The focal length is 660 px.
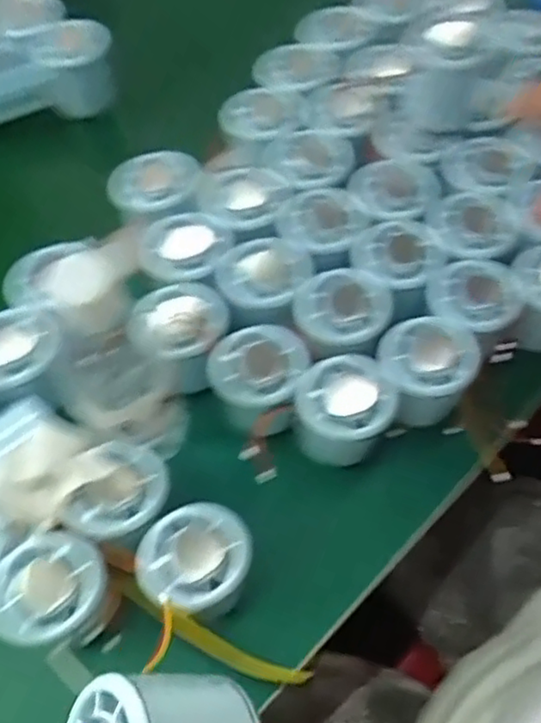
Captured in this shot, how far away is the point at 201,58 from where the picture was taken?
40.78 inches

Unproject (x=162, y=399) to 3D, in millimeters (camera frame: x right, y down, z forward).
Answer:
(-63, 24, 392)

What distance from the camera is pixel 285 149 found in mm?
531

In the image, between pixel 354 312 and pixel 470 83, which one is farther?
pixel 470 83

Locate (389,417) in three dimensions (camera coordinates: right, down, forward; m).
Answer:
(0.073, 0.036, 0.408)

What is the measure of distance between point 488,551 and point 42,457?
15.97 inches

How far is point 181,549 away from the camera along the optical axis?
36.6cm

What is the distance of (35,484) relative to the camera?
1.240 ft

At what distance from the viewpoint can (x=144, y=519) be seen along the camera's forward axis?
0.376 metres

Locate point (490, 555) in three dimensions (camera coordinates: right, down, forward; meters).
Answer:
(0.200, 0.177, 0.585)

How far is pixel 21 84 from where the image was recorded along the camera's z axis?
0.603 m

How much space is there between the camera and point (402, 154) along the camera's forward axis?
1.706 ft

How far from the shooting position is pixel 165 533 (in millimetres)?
369

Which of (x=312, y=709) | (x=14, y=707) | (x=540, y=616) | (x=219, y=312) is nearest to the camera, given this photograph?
(x=14, y=707)

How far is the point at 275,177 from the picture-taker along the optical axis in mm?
507

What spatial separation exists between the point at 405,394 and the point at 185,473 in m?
0.167

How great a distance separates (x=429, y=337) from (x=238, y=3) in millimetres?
673

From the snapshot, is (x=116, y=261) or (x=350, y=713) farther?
(x=350, y=713)

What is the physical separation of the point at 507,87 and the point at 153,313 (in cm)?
34.8

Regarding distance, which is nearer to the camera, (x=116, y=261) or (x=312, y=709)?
(x=116, y=261)

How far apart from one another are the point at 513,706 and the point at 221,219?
0.402 m

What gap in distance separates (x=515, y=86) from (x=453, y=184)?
13.2 centimetres

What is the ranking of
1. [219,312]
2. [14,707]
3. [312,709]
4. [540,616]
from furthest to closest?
1. [312,709]
2. [540,616]
3. [219,312]
4. [14,707]
